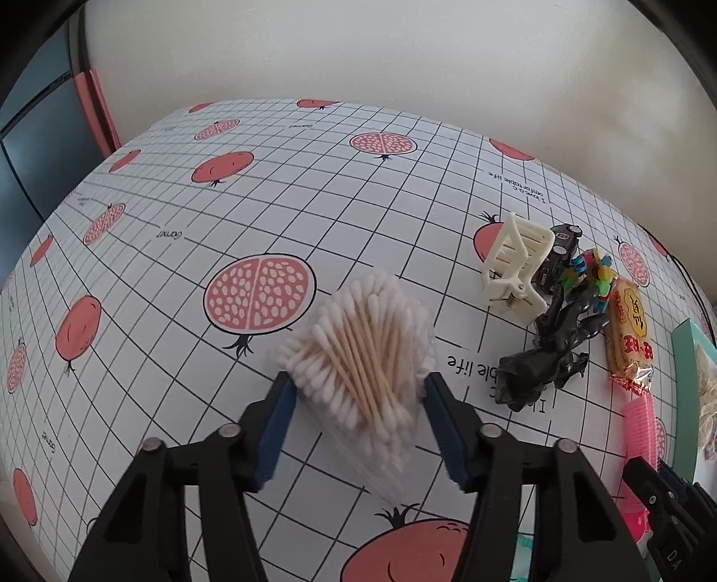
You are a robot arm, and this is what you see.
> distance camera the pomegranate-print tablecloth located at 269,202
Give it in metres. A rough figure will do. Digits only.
0.20
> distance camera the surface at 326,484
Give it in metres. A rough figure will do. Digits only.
0.11
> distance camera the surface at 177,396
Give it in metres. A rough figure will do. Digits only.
0.12
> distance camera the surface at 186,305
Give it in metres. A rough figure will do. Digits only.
0.15
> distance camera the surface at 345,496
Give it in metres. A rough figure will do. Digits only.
0.11
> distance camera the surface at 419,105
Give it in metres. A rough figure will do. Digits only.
0.35
